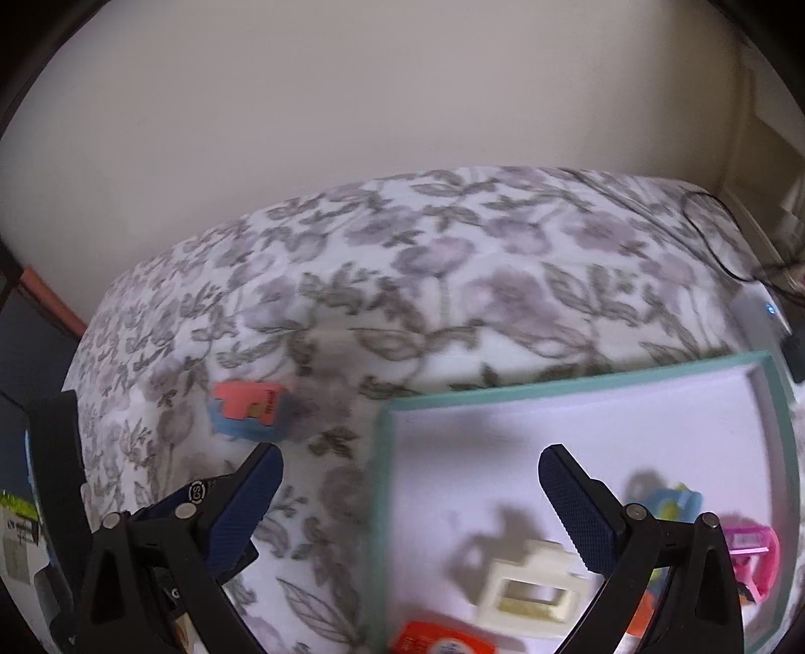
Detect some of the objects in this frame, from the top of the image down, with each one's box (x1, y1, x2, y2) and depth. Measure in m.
white tray: [372, 353, 799, 652]; 0.159 m
blue and red toy: [208, 380, 291, 443]; 0.195 m

